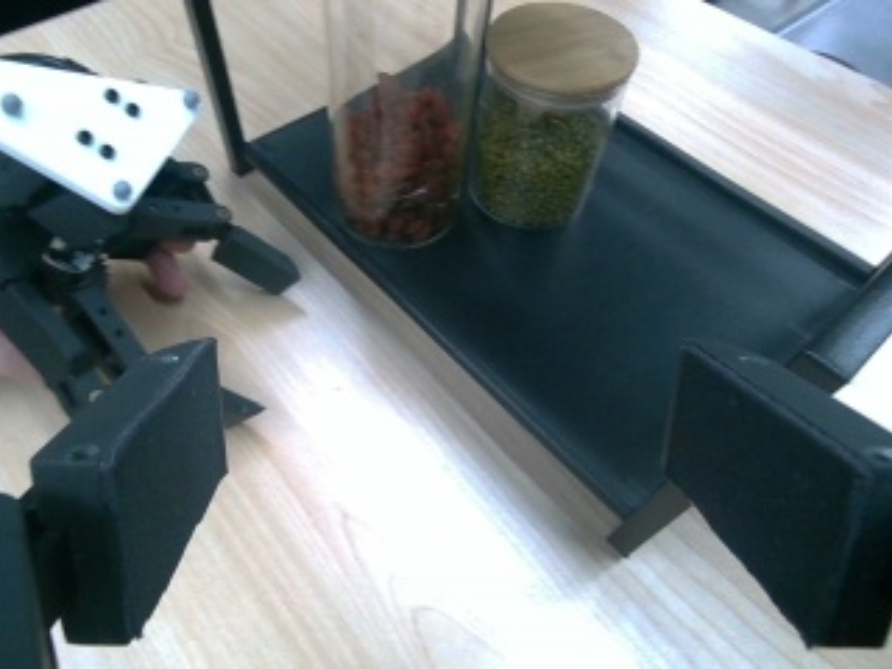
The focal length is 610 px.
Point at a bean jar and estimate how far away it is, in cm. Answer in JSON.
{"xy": [402, 43], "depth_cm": 22.6}
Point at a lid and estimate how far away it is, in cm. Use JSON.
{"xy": [561, 48], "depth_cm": 26.5}
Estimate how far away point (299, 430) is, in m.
0.270
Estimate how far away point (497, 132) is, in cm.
28.9
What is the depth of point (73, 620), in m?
0.068
